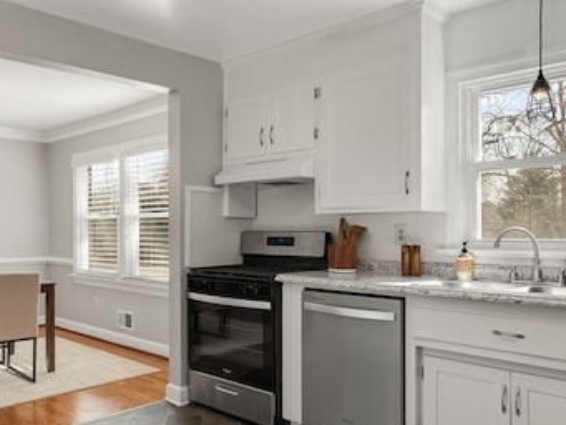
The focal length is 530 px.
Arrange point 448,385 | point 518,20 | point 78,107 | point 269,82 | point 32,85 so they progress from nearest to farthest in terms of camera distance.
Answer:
point 448,385 → point 518,20 → point 269,82 → point 32,85 → point 78,107

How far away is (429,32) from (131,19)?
1673mm

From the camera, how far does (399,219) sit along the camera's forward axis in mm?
3390

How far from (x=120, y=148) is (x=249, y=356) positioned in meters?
3.02

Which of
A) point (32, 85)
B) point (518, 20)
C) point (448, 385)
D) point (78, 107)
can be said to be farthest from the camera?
point (78, 107)

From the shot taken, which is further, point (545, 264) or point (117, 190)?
point (117, 190)

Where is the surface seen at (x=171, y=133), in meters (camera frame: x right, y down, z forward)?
(-0.79, -0.55, 3.71)

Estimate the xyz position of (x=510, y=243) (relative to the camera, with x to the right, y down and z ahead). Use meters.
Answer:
(1.20, 0.17, 3.09)

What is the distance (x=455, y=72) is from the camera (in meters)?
3.24

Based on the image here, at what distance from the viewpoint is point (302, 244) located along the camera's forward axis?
3.63 m

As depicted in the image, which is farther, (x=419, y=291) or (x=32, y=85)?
(x=32, y=85)

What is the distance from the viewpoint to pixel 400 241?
3.37 m

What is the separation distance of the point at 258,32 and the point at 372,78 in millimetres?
782

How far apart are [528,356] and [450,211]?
1070 mm

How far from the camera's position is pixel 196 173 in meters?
3.72

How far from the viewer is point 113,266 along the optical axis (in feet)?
18.2

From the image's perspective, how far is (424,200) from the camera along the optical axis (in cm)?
304

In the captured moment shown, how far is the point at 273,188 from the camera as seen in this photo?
395 cm

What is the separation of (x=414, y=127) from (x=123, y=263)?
3397 millimetres

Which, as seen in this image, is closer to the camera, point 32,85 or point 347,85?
point 347,85

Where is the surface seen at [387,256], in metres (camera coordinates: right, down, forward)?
(0.62, 0.28, 3.42)

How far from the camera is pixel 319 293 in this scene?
9.71ft

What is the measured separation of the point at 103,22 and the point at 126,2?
1.08 ft
